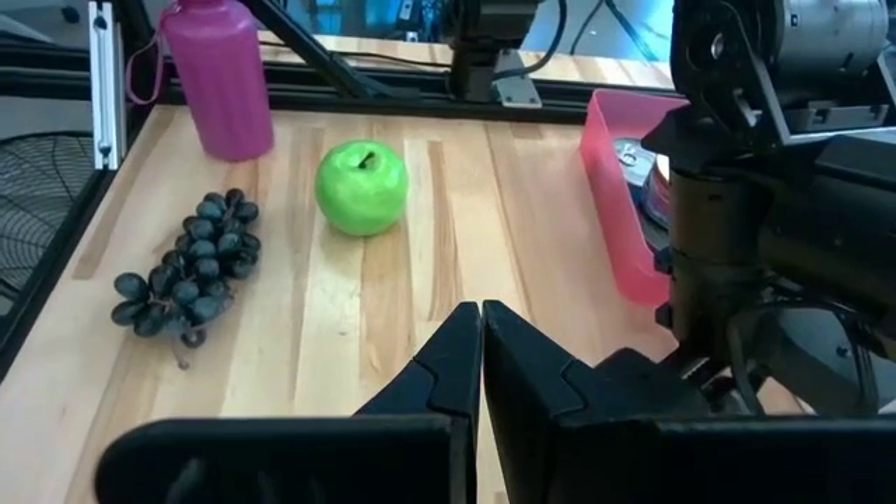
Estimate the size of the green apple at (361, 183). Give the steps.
Physical span ≈ 8.2 cm
Edge pixels: (361, 140), (361, 237)
Span in pixels = 237 - 140 = 97 px
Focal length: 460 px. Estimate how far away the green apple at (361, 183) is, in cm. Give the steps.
Distance from the camera = focal length * physical span / span in pixels = 460 * 8.2 / 97 = 38.9 cm
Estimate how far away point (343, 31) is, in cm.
228.5
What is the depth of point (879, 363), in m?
0.204
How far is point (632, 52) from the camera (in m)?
2.776
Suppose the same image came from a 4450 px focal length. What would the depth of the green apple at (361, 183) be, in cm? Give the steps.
Distance from the camera = focal length * physical span / span in pixels = 4450 * 8.2 / 97 = 376.2 cm
